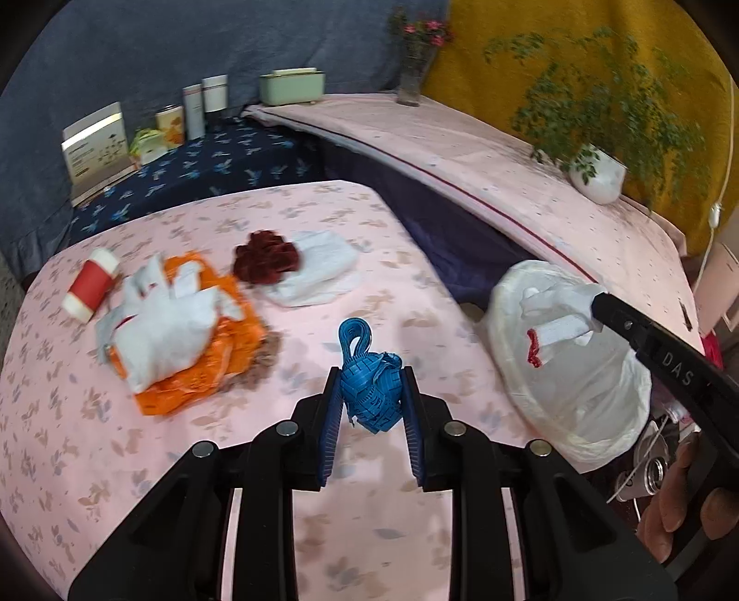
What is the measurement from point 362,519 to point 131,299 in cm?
24.1

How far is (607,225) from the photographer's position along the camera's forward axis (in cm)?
45.7

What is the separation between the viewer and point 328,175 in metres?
0.819

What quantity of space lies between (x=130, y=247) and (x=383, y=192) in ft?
2.016

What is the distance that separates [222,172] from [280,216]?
350 millimetres

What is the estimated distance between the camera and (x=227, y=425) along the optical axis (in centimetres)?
18.0

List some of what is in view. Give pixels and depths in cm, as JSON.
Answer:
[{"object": "blue wad", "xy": [370, 384], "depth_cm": 10.7}]

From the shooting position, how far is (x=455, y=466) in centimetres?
6.3

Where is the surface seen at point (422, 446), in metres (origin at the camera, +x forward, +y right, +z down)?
(0.070, 0.014, 0.040)

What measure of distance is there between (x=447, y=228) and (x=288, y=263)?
1.619 ft

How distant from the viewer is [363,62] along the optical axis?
2.797 ft

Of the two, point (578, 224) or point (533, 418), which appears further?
point (578, 224)

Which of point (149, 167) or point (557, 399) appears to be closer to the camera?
point (557, 399)

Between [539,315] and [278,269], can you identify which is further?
[278,269]

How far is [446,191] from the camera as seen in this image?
1.420 ft

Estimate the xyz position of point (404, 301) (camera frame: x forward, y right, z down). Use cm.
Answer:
(27.9, 3.4, 0.1)

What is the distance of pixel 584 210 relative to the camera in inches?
18.77

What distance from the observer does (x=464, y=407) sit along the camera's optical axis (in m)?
0.211
